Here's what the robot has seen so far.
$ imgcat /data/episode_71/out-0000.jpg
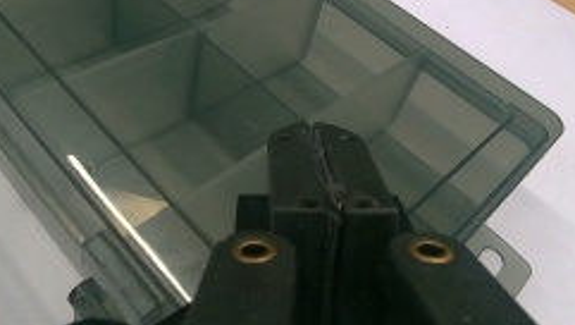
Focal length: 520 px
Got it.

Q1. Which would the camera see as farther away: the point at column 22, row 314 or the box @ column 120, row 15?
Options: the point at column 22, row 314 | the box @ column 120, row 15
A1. the box @ column 120, row 15

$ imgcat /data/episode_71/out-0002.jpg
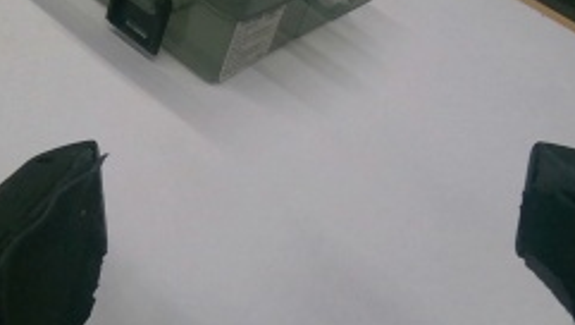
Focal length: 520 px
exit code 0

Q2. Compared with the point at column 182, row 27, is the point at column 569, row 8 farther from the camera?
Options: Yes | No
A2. Yes

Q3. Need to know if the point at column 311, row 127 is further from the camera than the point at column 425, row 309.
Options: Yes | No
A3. Yes

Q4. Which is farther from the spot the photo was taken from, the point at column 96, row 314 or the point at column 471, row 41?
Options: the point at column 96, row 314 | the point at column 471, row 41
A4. the point at column 471, row 41

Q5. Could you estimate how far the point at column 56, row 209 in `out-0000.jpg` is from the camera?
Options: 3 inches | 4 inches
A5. 4 inches

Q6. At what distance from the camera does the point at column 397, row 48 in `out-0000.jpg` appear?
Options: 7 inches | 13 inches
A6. 7 inches

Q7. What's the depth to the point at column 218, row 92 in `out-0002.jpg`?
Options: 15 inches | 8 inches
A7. 8 inches

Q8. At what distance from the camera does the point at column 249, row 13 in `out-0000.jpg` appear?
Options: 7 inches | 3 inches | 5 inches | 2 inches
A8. 7 inches

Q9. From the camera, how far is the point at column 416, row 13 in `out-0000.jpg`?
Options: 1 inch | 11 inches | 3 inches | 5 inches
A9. 11 inches

